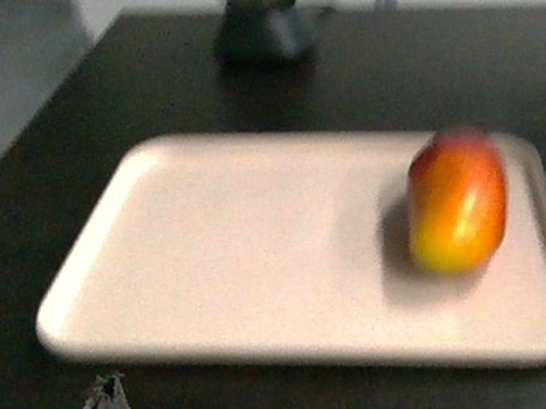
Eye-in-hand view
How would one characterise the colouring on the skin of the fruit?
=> Blended red, orange and yellow
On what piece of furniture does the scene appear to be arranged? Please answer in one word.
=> Table
For the surface at (340,251) and the surface at (476,398), whose distance to the camera is larger?
=> surface at (340,251)
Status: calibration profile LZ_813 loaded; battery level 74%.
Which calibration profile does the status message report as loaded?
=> LZ_813
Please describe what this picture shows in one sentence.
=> A red, orange and yellow mango-like fruit rests on the right side of a pale rectangular tray, which sits on a dark surface.
Given 82 centimetres, is the surface at (439,354) nearer the camera than that? Answer yes or no.
=> yes
